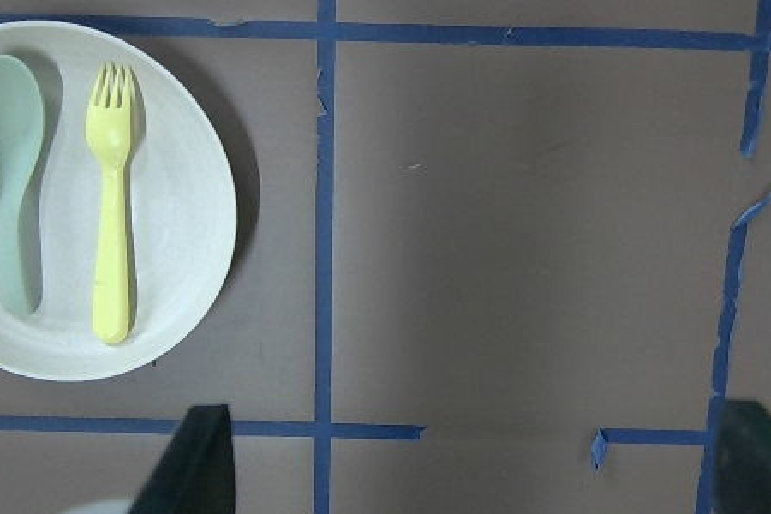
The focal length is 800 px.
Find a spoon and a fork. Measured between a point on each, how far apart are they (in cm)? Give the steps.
Spoon: pixel (12, 105), depth ≈ 42.7 cm
Fork: pixel (112, 95), depth ≈ 42.8 cm
Gap across the image ≈ 5.3 cm
Depth gap = 42.8 − 42.7 = 0.1 cm
Straight-line distance = √(gap across the image² + depth gap²) = √(5.3² + 0.1²) = 5.3 cm
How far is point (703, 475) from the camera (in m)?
0.50
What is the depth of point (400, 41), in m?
0.44
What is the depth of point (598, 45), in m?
0.44
